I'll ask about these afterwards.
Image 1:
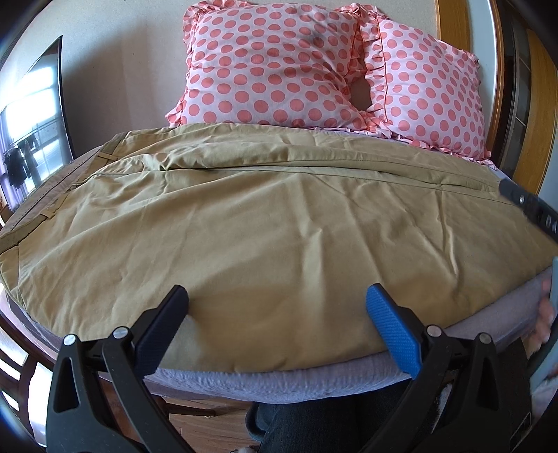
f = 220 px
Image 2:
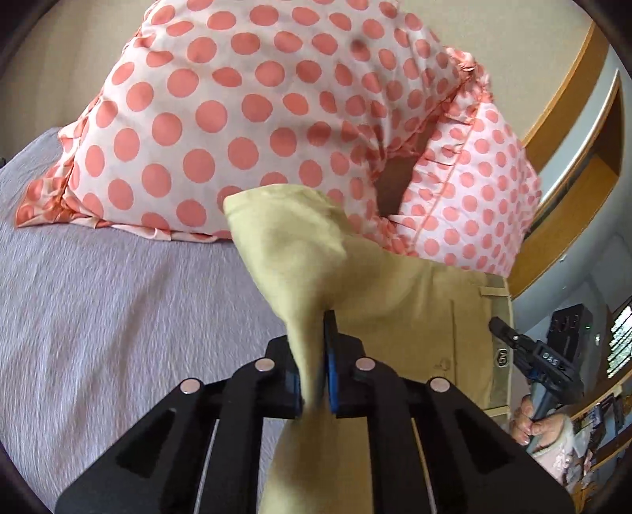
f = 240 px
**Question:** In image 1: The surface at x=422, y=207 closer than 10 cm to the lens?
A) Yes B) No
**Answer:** B

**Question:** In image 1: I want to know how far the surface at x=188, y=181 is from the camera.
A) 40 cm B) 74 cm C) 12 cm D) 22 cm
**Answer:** D

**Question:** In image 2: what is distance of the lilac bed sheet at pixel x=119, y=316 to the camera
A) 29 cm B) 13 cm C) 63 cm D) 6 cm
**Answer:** B

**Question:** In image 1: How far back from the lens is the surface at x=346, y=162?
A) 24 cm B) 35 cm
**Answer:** A

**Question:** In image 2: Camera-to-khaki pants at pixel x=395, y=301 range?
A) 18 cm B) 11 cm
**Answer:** A

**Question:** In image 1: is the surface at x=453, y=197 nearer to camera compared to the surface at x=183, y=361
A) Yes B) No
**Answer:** B

